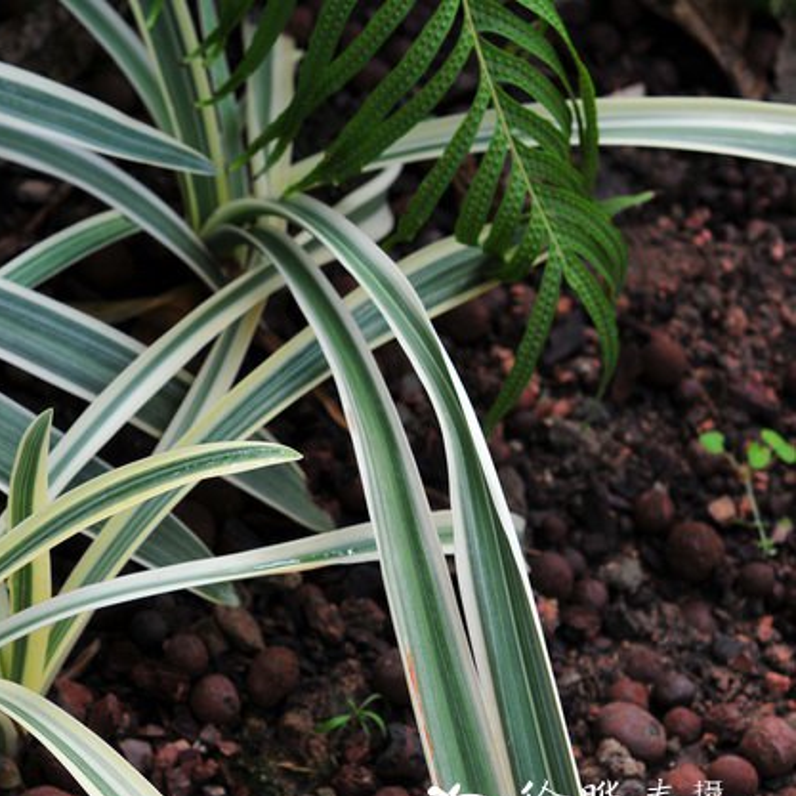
Prompt: What distance is the clump of leaves near (753, 468) from the camera at? Round it. Say it as you would aloud.
Response: ninety-one centimetres

Prompt: Let me know whether the clump of leaves near (753, 468) exceeds 3.5 centimetres in width. Return a boolean.
Response: false

Prompt: What would the clump of leaves near (753, 468) measure tip to tip? Round it. Say it as you would aloud.
Response: five centimetres

